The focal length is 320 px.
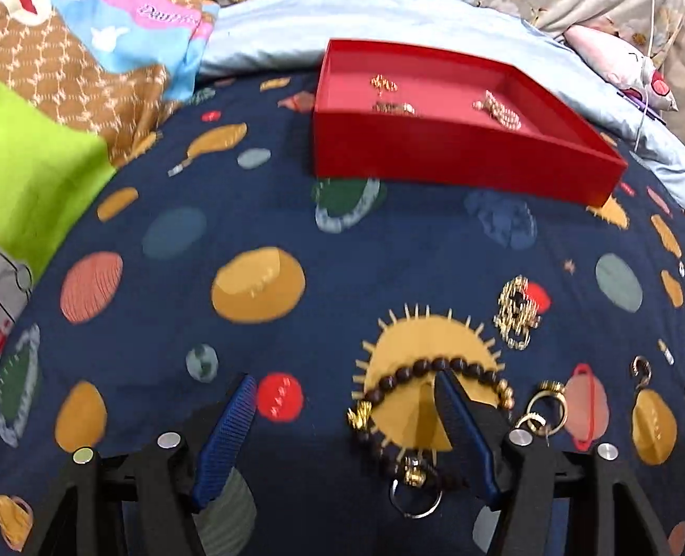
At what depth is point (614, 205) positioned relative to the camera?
0.216 m

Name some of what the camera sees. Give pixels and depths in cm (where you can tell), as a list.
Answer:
- dark beaded bracelet [396, 384]
- planet-print bedsheet [396, 263]: 16.2 cm
- red tray [448, 153]: 18.2 cm
- tangled gold chain [517, 313]

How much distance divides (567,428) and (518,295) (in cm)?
7.5

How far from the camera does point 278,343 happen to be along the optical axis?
133mm

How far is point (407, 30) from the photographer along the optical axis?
42.0 centimetres

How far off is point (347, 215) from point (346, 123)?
5.4cm

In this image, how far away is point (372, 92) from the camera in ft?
0.992

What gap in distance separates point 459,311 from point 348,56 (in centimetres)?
33.2

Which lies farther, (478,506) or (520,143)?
(520,143)

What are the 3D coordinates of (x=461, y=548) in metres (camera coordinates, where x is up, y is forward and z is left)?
(-0.100, 0.082, -0.044)

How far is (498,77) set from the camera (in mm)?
326

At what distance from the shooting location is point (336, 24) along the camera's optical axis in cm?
40.8

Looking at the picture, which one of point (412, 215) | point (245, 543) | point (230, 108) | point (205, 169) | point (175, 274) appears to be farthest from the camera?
point (230, 108)

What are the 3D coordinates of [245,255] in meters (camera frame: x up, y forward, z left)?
(0.012, 0.162, 0.050)

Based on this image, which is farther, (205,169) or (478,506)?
(205,169)

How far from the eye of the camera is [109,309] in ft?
0.452

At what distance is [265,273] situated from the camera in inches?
6.10

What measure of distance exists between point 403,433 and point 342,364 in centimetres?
3.8
